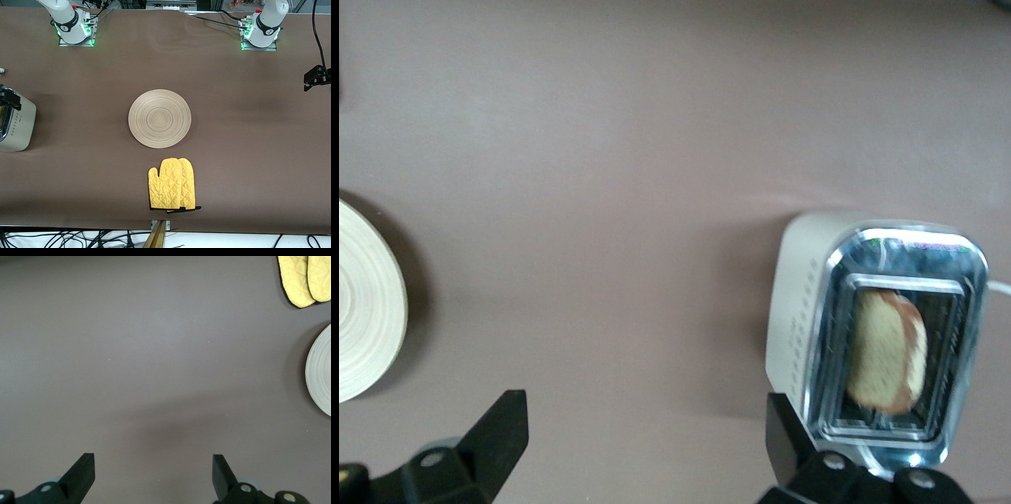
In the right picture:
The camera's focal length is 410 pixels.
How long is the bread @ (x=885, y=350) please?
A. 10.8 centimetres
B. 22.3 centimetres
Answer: A
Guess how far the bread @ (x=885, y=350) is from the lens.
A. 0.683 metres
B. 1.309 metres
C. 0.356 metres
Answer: C
